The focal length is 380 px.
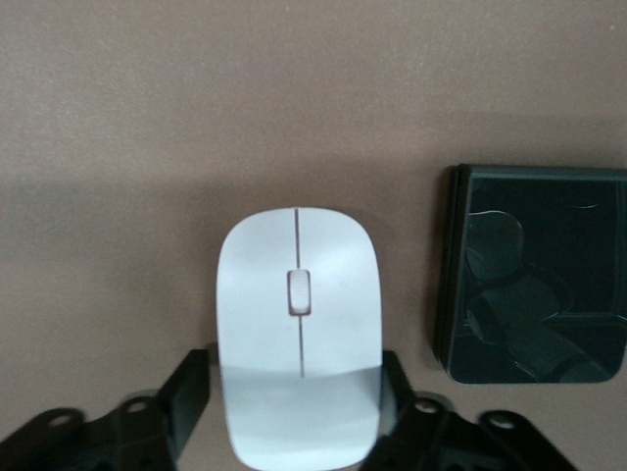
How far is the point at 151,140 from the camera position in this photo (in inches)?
5.24

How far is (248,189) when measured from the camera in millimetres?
139

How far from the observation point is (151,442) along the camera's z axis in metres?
0.091

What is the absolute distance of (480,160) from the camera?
0.140 meters

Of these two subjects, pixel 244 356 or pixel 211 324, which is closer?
pixel 244 356

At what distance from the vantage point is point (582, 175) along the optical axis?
0.430 ft

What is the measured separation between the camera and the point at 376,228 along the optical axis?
0.472 ft

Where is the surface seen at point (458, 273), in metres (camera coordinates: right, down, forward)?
(0.051, 0.012, 0.136)

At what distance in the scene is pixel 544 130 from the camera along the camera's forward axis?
0.455 ft

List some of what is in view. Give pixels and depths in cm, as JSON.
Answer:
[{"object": "white mouse", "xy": [298, 315], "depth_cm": 12.6}, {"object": "black phone", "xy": [534, 274], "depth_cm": 13.7}]

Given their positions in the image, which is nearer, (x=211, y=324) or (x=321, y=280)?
(x=321, y=280)

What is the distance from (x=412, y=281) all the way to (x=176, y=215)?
9.3 cm

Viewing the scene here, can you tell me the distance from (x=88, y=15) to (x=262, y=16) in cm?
5.7

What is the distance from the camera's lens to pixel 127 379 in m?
0.153

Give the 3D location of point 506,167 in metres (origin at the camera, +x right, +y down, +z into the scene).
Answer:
(0.067, -0.025, 0.132)

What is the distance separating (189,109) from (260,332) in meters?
0.080

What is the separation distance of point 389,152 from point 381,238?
0.105 ft
